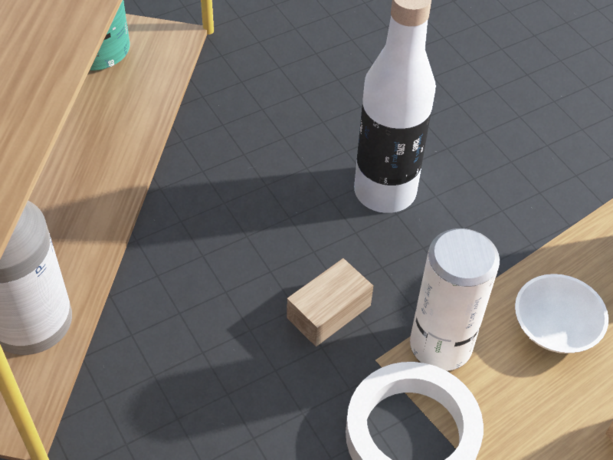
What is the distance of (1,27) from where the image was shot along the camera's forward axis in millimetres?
739

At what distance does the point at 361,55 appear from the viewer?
106.2cm

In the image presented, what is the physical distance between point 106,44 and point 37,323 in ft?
1.090

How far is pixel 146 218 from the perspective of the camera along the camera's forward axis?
92.2cm

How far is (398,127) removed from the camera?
0.841 metres

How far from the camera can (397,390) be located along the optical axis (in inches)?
32.02

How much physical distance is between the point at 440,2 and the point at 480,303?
0.479m

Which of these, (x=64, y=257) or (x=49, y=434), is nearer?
(x=49, y=434)

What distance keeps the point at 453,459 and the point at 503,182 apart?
0.308 metres

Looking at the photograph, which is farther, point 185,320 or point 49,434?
point 185,320

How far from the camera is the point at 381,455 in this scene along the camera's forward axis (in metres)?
0.759

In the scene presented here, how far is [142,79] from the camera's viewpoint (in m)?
1.023

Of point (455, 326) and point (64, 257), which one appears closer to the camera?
point (455, 326)

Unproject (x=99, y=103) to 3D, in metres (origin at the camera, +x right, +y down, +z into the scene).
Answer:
(-0.208, -0.127, 1.001)

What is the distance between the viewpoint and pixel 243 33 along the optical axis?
1.079 m

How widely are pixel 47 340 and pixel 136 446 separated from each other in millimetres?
118

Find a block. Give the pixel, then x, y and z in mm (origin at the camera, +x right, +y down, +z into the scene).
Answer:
[329, 302], at (20, 61, 834)

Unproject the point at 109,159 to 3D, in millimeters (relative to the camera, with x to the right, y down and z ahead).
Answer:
(-189, -68, 956)
